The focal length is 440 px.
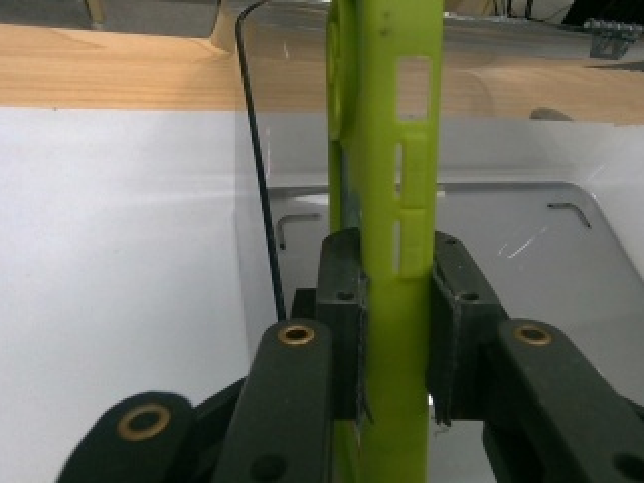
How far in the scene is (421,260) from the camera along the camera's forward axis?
0.088m

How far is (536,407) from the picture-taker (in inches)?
2.17

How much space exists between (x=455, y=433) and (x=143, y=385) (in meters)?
0.123

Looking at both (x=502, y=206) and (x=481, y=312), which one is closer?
(x=481, y=312)

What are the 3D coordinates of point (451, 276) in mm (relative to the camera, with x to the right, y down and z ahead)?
(25, 7, 83)

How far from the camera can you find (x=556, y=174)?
278 millimetres

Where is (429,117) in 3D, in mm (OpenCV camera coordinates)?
(21, -24, 82)

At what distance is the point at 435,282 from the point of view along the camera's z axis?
85 mm

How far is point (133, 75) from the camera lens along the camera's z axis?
0.283 m

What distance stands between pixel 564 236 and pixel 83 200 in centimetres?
25.6

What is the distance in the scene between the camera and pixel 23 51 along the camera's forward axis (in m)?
0.276

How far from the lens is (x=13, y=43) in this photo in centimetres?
27.8

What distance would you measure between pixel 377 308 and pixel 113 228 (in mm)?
153

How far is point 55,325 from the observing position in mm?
173

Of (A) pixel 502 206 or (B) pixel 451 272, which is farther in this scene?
(A) pixel 502 206

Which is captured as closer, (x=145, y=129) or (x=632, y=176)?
(x=145, y=129)

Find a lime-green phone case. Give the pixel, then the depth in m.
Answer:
[387, 190], 0.085 m

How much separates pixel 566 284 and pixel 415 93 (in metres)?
0.195
